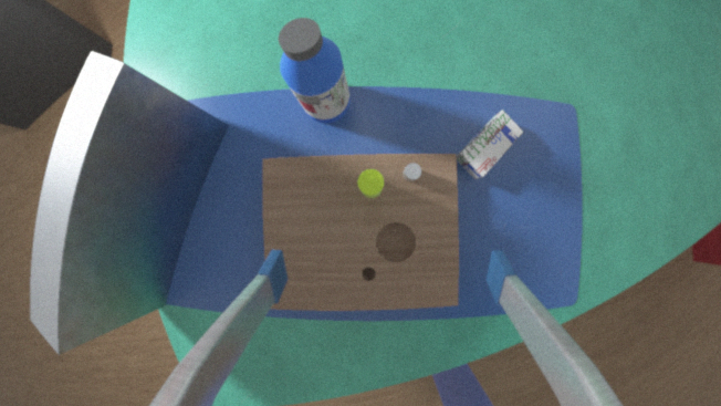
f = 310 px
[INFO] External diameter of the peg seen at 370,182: 0.8 inches
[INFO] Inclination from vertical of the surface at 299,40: 90 deg
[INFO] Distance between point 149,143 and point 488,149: 12.5 inches
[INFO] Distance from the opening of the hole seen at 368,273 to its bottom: 0.7 inches
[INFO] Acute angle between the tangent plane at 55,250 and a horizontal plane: 0 deg
